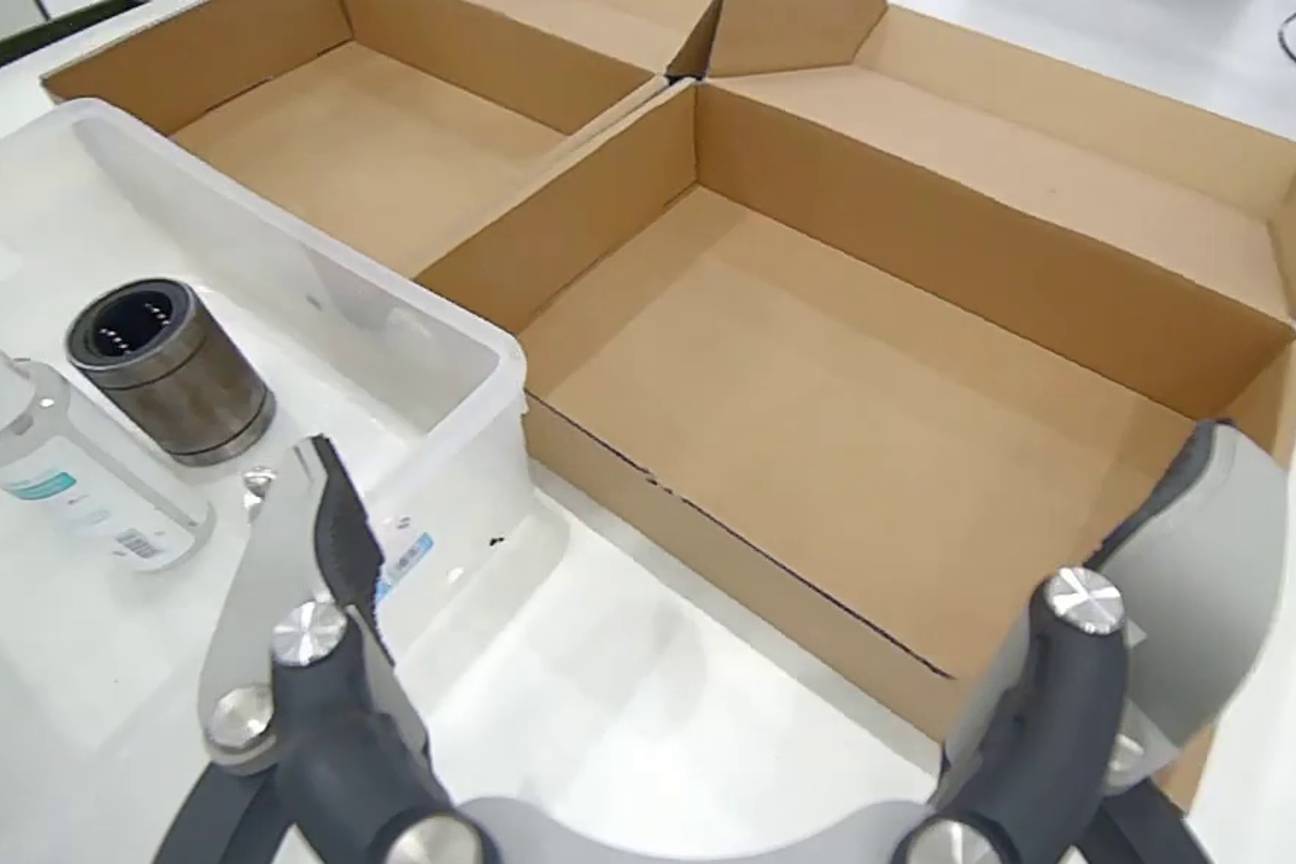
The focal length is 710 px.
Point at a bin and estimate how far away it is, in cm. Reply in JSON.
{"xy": [255, 234], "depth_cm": 29.4}
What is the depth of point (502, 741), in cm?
24.8
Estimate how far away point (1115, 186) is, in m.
0.40
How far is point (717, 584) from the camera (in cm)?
27.7
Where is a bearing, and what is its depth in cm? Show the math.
Pixel: (168, 367)
Edge pixels: (106, 292), (234, 456)
Span in the image = sqrt((234 - 106)^2 + (456 - 292)^2) = 208 px
Actual span: about 8.4 cm
Depth = focal length * actual span / span in the image = 710 * 8.4 / 208 = 28.7 cm
